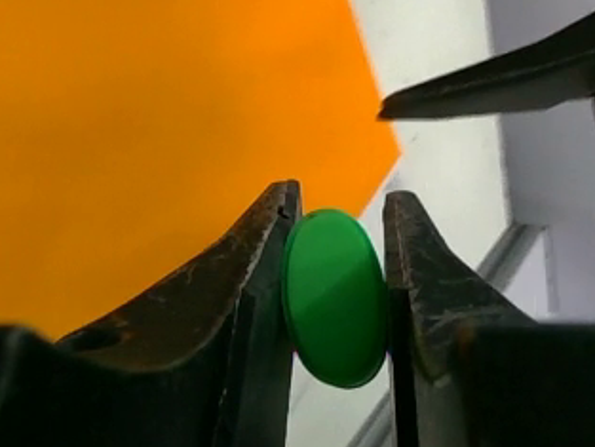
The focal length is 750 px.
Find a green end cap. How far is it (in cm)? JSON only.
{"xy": [333, 299], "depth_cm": 8.9}
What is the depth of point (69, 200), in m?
0.231
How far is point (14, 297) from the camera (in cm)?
21.2
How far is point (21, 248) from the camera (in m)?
0.216
